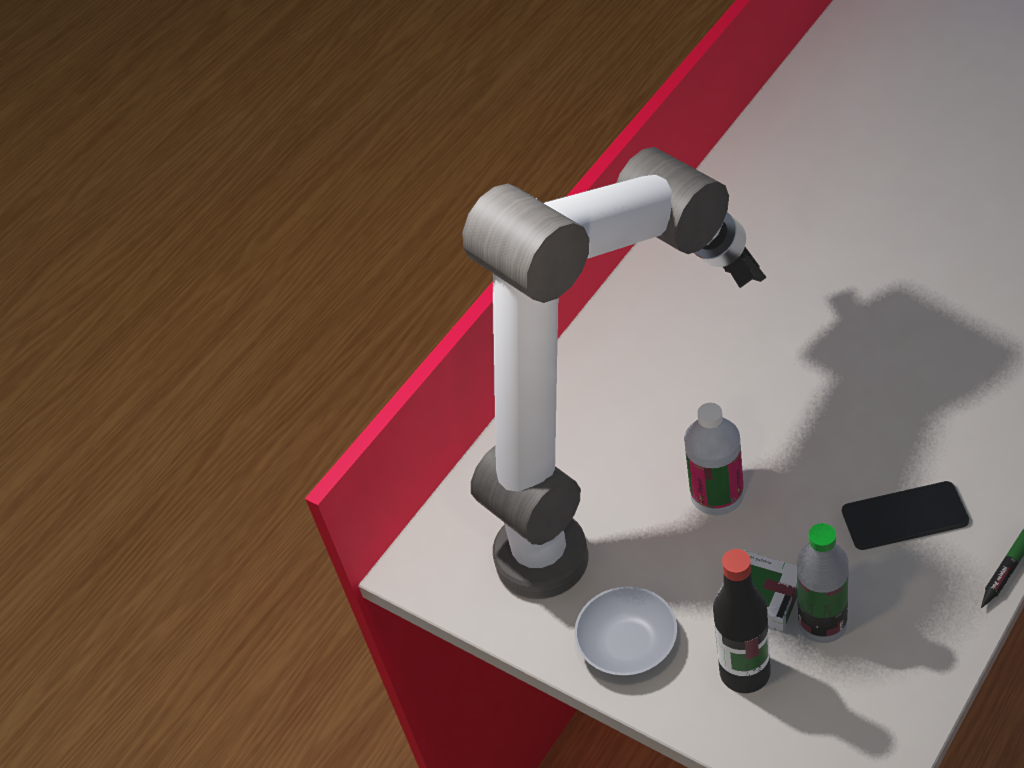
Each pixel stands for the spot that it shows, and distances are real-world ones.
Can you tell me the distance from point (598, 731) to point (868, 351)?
3.211 ft

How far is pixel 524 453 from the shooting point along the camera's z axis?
178.7 centimetres

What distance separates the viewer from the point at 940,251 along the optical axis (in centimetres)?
223.0

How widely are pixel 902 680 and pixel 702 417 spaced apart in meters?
0.38

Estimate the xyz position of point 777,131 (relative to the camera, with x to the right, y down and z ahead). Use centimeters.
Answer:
(41.7, -39.7, 244.9)

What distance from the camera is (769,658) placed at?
71.09 inches

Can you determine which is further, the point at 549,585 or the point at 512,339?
the point at 549,585

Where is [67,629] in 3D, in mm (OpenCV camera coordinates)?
(-882, 487, 3092)

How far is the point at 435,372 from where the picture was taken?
1.98 meters

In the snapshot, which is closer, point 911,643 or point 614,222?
point 614,222

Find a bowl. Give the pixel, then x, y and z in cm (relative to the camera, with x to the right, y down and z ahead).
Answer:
[625,630], at (13.8, 30.0, 189.6)

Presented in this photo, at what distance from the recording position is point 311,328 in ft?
11.61

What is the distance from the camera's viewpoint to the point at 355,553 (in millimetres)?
1972

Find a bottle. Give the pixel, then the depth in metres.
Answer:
(714, 462), 1.908 metres

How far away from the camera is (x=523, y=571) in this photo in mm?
1938

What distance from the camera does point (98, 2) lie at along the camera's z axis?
4.55m

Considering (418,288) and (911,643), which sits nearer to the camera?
(911,643)

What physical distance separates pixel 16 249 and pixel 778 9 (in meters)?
2.19

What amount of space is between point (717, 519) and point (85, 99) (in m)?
2.83
